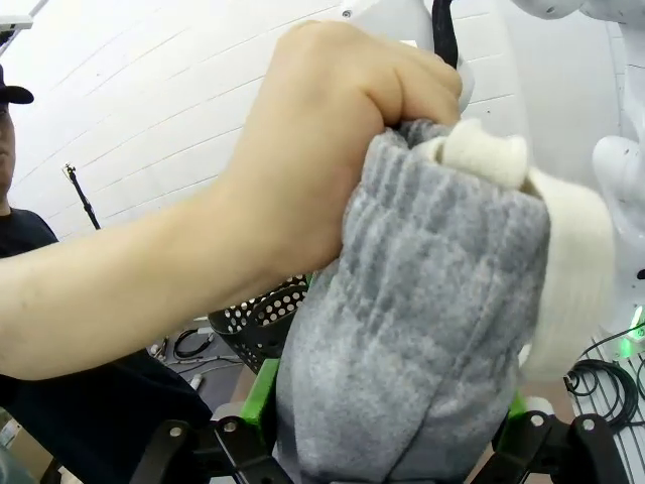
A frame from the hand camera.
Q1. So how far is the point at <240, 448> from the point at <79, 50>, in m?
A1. The distance is about 2.298 meters.

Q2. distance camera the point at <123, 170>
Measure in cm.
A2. The camera is 189.3 centimeters from the point at <123, 170>.

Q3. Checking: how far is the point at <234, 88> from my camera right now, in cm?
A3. It's about 162.1 centimeters away.

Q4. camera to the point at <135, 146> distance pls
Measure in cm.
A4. Close to 181.0 centimeters.

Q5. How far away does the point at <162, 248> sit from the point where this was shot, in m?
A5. I'd say 0.143 meters.

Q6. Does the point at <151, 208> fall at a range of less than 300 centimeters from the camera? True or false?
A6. true

